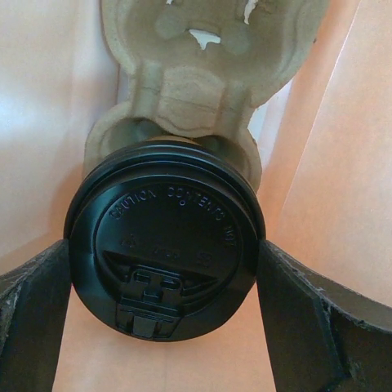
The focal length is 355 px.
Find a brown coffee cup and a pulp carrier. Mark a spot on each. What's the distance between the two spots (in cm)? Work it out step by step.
Brown coffee cup: at (161, 236), depth ≈ 13.7 cm
Pulp carrier: at (195, 90), depth ≈ 17.2 cm
Gap across the image ≈ 6.9 cm
Depth gap = 17.2 − 13.7 = 3.5 cm
Total distance = √(gap across the image² + depth gap²) = √(6.9² + 3.5²) = 7.7 cm
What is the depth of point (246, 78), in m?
0.168
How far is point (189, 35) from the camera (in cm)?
16.8
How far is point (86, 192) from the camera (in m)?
0.134
